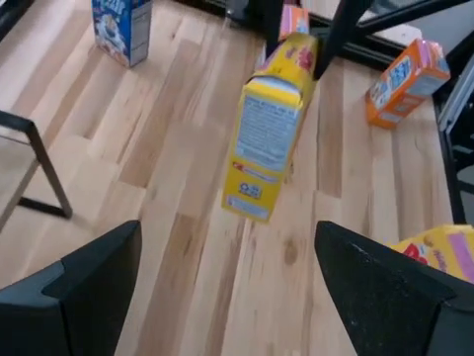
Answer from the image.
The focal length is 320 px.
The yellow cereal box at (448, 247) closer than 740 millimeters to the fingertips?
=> yep
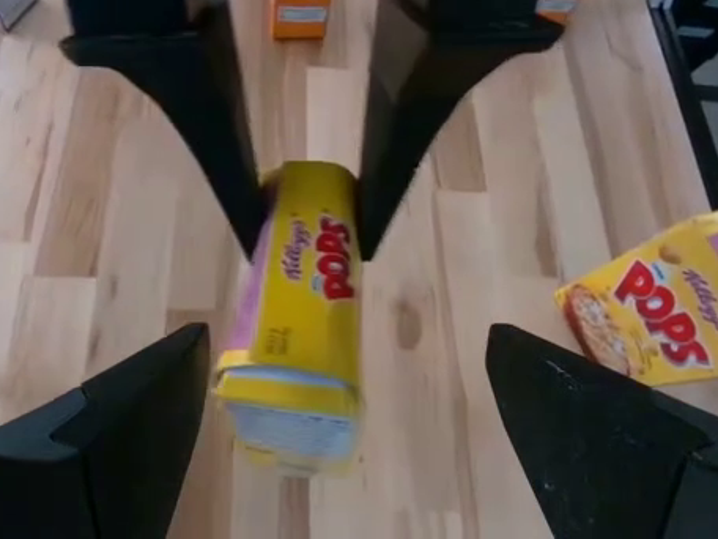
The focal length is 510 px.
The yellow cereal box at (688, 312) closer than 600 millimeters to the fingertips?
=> yep
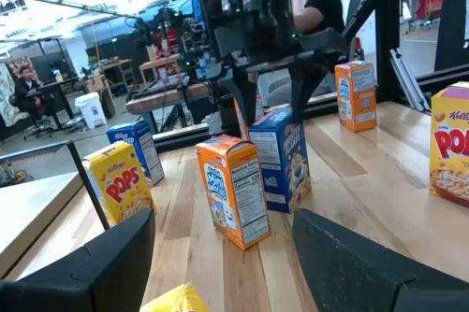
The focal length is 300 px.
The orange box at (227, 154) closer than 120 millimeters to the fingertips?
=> nope
